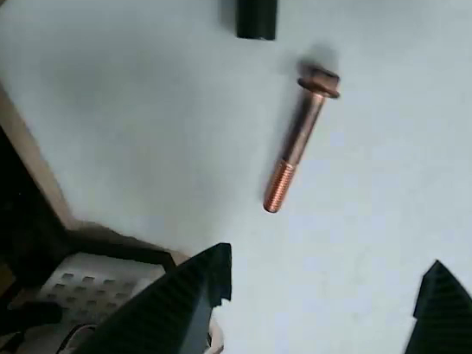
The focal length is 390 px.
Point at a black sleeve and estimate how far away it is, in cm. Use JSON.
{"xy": [256, 15], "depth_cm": 15.6}
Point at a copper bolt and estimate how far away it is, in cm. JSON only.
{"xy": [299, 141], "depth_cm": 18.3}
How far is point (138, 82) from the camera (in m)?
0.179
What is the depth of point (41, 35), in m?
0.171
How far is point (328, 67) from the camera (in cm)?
17.9
